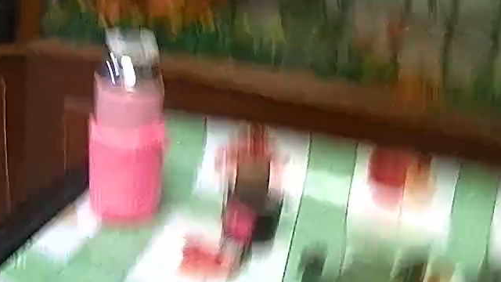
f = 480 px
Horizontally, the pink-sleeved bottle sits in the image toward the left.
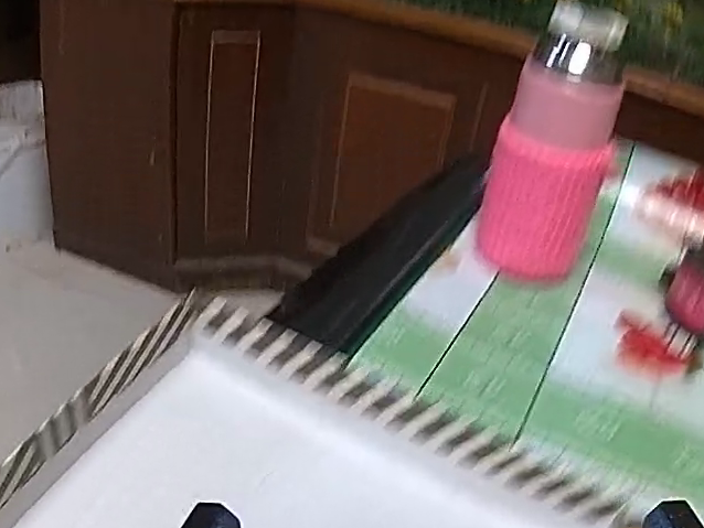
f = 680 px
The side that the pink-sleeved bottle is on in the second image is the right.
